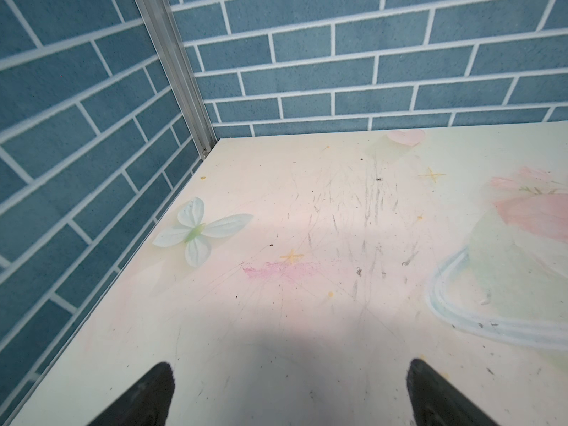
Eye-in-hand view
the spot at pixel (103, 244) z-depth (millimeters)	306
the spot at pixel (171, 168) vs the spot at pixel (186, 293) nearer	spot at pixel (186, 293)
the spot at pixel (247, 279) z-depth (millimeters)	228
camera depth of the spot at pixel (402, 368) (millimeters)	155
